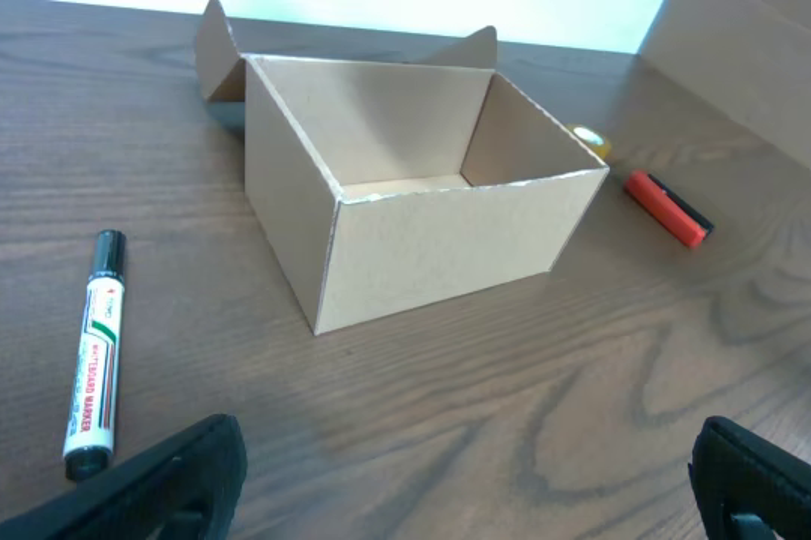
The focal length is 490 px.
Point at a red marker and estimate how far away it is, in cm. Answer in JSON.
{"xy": [687, 224], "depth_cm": 48.2}
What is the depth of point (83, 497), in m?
0.062
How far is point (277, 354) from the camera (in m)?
0.262
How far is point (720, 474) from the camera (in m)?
0.086
